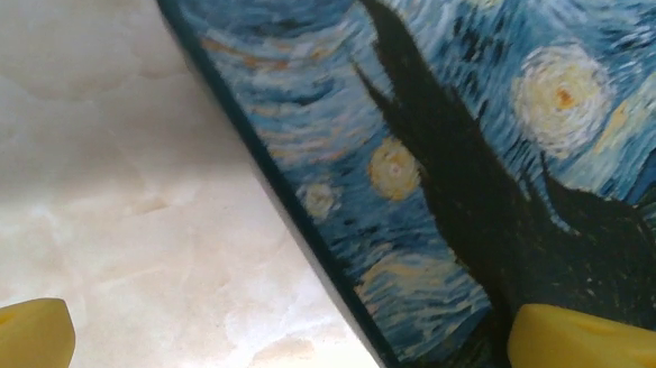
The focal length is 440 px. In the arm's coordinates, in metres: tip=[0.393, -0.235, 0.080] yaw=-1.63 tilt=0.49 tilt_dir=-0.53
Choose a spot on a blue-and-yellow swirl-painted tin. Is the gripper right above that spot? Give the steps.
Blue-and-yellow swirl-painted tin: at (443, 116)
Where the gripper would land: (249, 257)
Gap right in the picture ~ 0.027 m
Gap up in the picture ~ 0.045 m
Picture right, in the arm's axes = (cos(yaw), sin(yaw)) = (cos(-1.63), sin(-1.63)) = (-0.059, -0.998)
Picture up, in the arm's axes = (-sin(yaw), cos(yaw)) = (0.998, -0.059)
Move = gap right * picture right + gap up * picture up = 0.027 * (-0.059, -0.998) + 0.045 * (0.998, -0.059) = (0.043, -0.030) m
Target = tip + move = (0.393, -0.235) + (0.043, -0.030) = (0.436, -0.265) m
Distance to move = sqrt(0.043**2 + (-0.030)**2) = 0.052 m
Lined up (within 0.02 m)? 0.052 >= 0.02, so no
